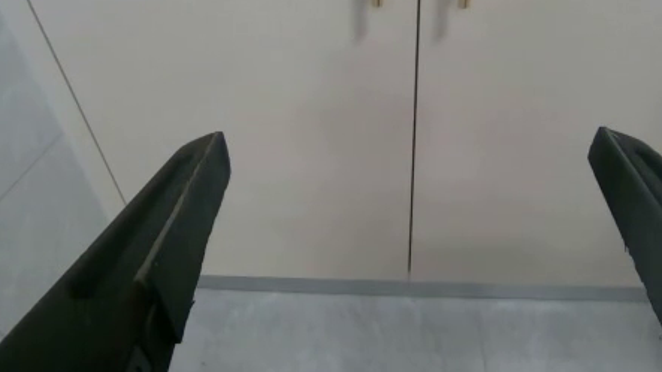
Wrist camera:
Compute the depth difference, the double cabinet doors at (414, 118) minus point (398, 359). I'd say -9.5 in.
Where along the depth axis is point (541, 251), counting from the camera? Roughly 28.1 in from the viewpoint.
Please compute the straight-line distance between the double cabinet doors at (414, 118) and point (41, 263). Looks like 19.1 in.
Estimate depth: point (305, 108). The depth is 22.5 in.
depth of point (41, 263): Its depth is about 24.6 in.
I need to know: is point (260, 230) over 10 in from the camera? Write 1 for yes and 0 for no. 1
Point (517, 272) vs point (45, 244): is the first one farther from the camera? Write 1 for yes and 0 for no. 1
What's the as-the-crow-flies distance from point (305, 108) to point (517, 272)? I get 17.2 in.
